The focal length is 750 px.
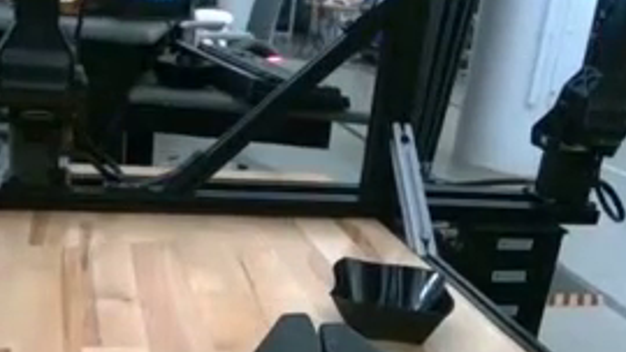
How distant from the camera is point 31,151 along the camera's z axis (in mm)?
722

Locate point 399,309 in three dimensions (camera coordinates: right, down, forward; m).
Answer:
(0.062, 0.097, 0.545)

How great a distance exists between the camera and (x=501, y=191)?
0.919 meters

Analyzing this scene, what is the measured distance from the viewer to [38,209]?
0.724 metres

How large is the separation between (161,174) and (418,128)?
293 mm

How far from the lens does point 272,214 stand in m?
0.801

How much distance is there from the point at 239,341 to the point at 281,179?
0.345 meters

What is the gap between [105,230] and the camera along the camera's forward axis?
695 mm

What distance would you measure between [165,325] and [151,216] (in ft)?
0.763

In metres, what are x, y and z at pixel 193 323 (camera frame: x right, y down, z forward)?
(-0.088, 0.108, 0.539)

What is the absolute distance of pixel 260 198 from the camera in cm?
79.6

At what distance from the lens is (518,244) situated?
890 millimetres

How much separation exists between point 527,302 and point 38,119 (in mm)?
591

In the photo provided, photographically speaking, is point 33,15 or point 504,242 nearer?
point 33,15

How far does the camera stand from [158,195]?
76.3 centimetres

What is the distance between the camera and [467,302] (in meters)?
0.634

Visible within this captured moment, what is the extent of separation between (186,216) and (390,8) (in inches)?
11.80

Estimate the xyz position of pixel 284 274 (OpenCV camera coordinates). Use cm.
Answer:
(-2.7, 8.7, 65.5)

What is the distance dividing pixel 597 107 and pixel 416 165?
0.211 meters
